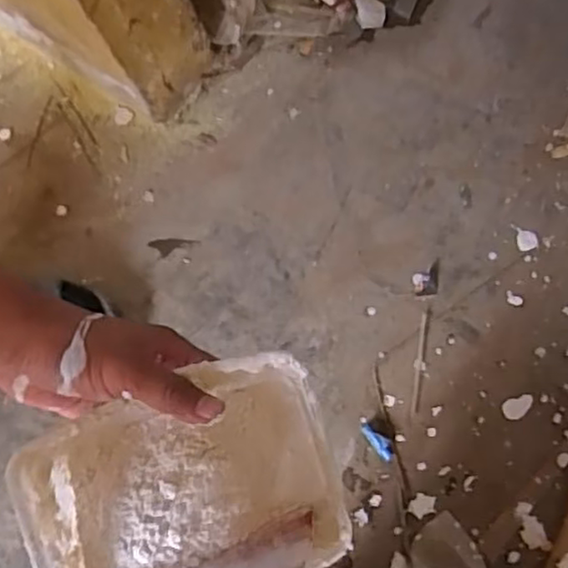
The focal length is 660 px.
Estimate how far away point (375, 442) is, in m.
0.656
